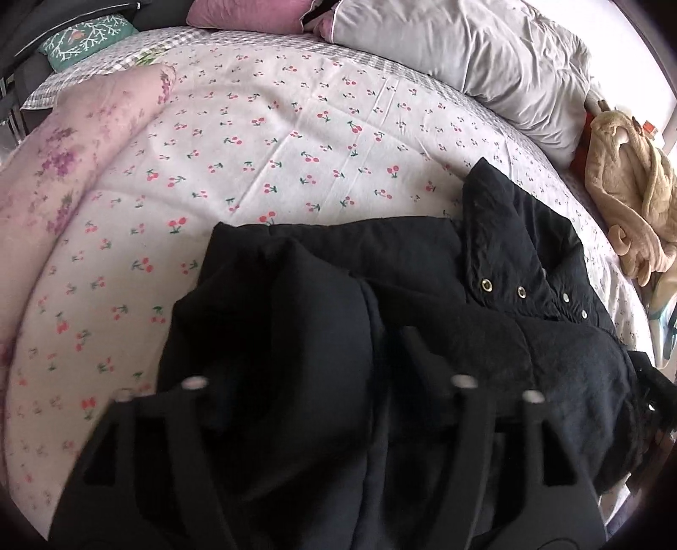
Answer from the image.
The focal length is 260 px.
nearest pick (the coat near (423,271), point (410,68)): The coat near (423,271)
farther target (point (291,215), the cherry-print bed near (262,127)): The cherry-print bed near (262,127)
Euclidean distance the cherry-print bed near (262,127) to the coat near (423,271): 0.191 m
